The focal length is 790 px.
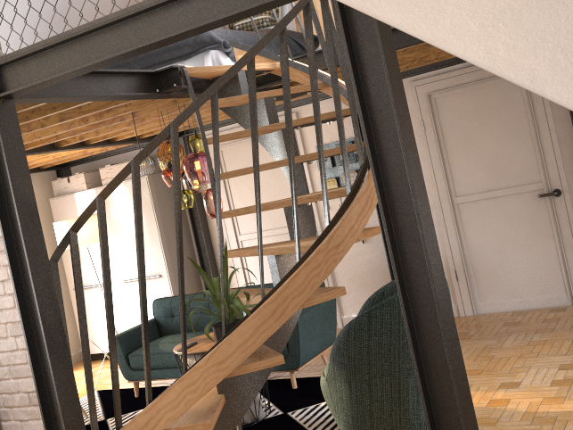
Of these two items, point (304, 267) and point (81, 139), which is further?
point (81, 139)

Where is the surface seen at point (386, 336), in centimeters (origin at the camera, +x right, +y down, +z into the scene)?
(56, 68, 451)

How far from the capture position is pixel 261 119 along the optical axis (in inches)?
200

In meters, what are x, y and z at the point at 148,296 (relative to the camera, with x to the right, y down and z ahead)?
(-1.54, 0.91, 8.78)

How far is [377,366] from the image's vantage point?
14.9ft

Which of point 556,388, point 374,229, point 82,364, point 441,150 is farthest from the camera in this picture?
point 82,364

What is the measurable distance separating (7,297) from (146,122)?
9.78 ft

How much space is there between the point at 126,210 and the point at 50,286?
504cm

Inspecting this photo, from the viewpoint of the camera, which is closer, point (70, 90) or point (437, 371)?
point (437, 371)

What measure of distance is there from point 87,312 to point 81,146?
2649 millimetres

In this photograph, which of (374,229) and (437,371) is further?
(374,229)

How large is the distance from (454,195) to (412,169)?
4975mm

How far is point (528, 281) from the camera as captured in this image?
7438 mm

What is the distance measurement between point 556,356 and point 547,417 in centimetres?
122

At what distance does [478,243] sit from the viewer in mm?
7597

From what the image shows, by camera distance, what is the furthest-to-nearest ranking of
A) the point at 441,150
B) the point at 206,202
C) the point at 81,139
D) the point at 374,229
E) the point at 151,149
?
the point at 441,150, the point at 81,139, the point at 206,202, the point at 374,229, the point at 151,149

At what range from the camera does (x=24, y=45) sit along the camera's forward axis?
303 inches

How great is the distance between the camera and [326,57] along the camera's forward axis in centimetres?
512

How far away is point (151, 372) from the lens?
702 centimetres

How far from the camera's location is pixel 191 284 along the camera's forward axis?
352 inches

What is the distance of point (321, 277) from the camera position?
12.5ft

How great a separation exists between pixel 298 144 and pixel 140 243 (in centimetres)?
469

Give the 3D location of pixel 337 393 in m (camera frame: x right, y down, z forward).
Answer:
(0.30, 1.06, 4.77)
